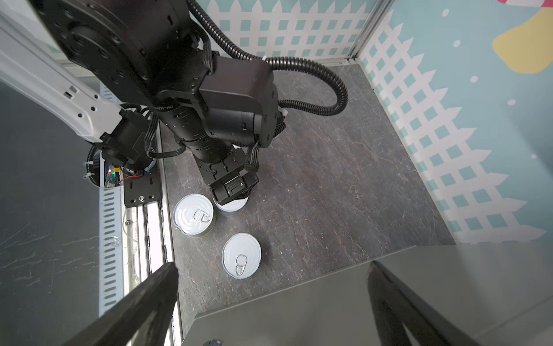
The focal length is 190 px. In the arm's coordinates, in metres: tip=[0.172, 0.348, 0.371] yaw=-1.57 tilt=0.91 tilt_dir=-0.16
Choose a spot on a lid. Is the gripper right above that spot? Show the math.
Lid: at (242, 249)
Going straight down, the gripper lands at: (236, 264)
Error right in the picture ≈ 0.010 m
Error up in the picture ≈ 0.025 m
Picture right, in the arm's axes = (cos(yaw), sin(yaw)) = (cos(-1.57), sin(-1.57)) = (0.001, -1.000)
Picture up, in the arm's axes = (-sin(yaw), cos(yaw)) = (1.000, 0.001)
Move = error right * picture right + error up * picture up = 0.010 * (0.001, -1.000) + 0.025 * (1.000, 0.001) = (0.025, -0.010) m
New position = tip + move = (0.172, 0.348) + (0.025, -0.010) = (0.197, 0.338) m
Length of the move = sqrt(0.025^2 + (-0.010)^2) = 0.027 m
Lined up (within 0.02 m)? 0.027 >= 0.02, so no
